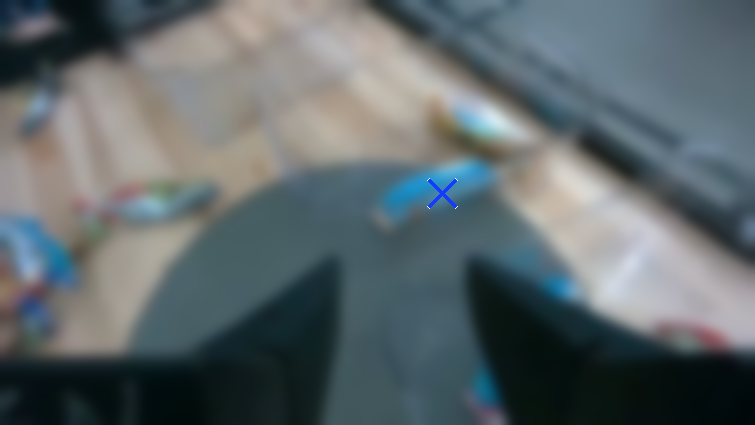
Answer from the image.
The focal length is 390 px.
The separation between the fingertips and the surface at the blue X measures 23.5 cm.
